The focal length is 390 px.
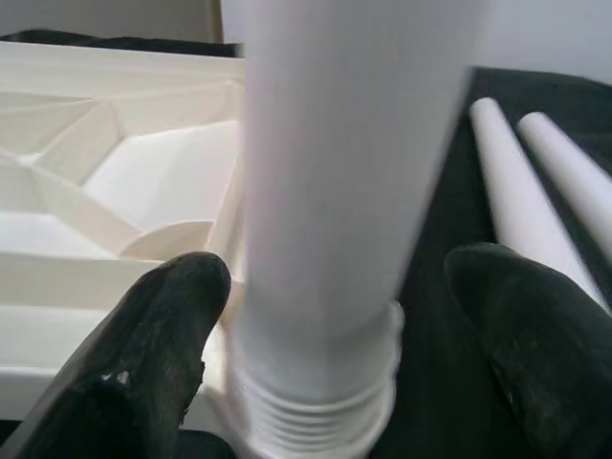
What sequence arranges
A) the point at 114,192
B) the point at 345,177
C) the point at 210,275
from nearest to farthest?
1. the point at 345,177
2. the point at 210,275
3. the point at 114,192

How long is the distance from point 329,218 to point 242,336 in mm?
42

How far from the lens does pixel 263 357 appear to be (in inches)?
3.44

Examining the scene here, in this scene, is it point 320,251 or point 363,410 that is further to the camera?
point 363,410

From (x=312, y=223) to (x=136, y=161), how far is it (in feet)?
0.651

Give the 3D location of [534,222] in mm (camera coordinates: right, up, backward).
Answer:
(103, 2, -172)

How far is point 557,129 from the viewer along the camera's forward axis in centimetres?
27.0

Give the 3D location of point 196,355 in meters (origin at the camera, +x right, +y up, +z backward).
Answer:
(-0.020, -0.024, -0.072)

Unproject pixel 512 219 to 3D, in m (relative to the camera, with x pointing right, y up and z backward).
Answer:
(0.097, 0.003, -0.181)

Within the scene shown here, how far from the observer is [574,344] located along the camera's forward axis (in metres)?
0.061

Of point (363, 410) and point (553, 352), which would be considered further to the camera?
point (363, 410)

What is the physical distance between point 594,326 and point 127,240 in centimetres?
15.5

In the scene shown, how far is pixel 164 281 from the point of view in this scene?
75 mm

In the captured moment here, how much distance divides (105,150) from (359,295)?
0.710 ft

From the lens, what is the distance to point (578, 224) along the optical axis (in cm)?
20.7

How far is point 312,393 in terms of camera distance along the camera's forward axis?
87 millimetres

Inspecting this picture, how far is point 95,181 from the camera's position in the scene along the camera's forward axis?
21.2 cm

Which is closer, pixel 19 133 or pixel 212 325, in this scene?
pixel 212 325

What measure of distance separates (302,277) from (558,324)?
45 mm

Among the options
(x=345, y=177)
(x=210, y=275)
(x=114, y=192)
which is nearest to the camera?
(x=345, y=177)

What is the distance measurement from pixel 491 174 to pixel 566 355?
0.567ft

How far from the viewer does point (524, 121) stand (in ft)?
0.936

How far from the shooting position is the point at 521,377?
6.8cm
